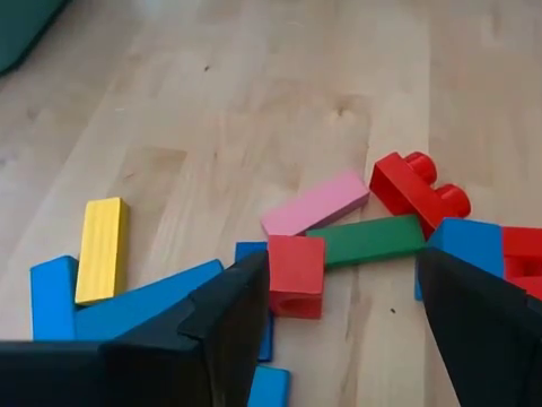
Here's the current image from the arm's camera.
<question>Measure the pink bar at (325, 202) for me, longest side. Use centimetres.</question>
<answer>About 7.5 centimetres</answer>
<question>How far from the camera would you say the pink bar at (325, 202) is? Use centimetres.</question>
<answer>About 25.0 centimetres</answer>
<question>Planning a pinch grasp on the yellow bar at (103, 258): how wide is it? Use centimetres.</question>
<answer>About 2.8 centimetres</answer>
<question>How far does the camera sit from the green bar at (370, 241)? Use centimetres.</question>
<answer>About 23.4 centimetres</answer>
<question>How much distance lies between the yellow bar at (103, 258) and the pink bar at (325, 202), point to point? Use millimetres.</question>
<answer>About 149 millimetres</answer>
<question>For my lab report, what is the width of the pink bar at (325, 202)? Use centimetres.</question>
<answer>About 2.6 centimetres</answer>
